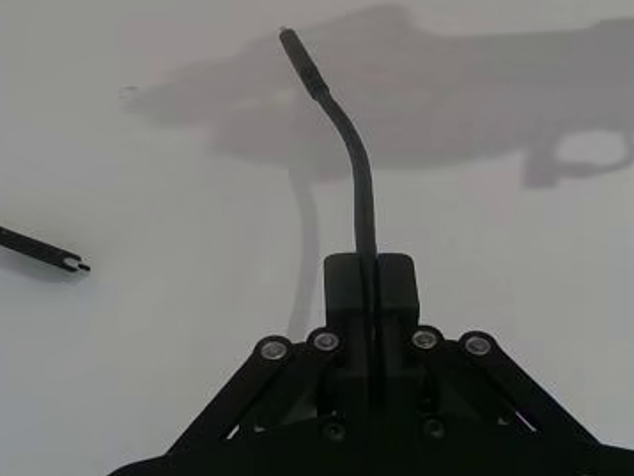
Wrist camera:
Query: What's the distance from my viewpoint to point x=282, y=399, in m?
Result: Approximately 0.141 m.
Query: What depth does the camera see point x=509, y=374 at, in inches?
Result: Approximately 5.6 in.
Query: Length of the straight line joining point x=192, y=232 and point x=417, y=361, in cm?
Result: Approximately 12.5 cm.
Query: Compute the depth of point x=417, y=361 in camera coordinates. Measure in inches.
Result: Approximately 5.9 in.
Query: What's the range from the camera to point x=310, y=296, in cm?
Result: Approximately 22.8 cm.
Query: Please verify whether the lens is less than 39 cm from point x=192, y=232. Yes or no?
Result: Yes.
